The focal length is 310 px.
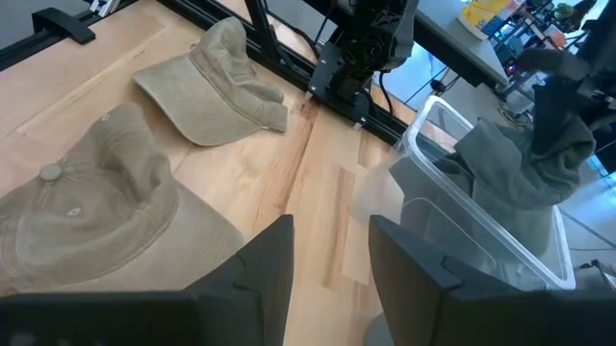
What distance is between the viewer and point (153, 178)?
26.7cm

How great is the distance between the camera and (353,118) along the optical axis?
56.2 cm

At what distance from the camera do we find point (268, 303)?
6.1cm

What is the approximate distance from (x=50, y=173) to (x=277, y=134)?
0.895ft

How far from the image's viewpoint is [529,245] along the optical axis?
0.358 meters

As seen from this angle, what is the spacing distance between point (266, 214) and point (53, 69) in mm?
288

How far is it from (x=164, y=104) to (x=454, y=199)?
0.341 metres

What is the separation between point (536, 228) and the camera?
36.5cm

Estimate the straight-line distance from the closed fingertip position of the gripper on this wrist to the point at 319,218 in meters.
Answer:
0.308

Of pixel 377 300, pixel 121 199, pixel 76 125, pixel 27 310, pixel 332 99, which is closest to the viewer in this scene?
pixel 27 310

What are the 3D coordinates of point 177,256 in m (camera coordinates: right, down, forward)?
(-0.125, 0.078, 0.299)

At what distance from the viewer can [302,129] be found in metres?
0.501

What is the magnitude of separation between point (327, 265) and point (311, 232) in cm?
4.6

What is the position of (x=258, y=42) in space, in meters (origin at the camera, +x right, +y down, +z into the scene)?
(-0.084, -0.230, 0.540)

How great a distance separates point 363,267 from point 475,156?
0.643ft

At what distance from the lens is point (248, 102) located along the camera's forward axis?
0.419 metres

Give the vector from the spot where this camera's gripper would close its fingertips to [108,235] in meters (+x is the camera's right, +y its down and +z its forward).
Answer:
(-0.165, 0.029, 0.131)

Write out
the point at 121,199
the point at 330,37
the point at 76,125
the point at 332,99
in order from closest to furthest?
the point at 121,199
the point at 76,125
the point at 332,99
the point at 330,37

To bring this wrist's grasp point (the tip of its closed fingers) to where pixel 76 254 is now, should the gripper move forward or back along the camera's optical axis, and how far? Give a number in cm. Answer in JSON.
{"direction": "forward", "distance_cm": 12.2}

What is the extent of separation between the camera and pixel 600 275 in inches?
104.21

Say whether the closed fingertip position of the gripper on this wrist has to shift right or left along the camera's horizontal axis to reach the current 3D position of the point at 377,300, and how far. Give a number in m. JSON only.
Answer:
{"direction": "right", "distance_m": 0.078}

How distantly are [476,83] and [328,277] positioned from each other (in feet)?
2.234

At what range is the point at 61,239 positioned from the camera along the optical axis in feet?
0.765

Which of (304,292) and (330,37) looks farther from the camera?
(330,37)

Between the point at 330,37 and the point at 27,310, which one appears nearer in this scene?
the point at 27,310

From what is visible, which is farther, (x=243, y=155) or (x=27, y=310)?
(x=243, y=155)

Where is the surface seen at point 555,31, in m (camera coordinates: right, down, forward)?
(3.049, -1.762, 3.779)
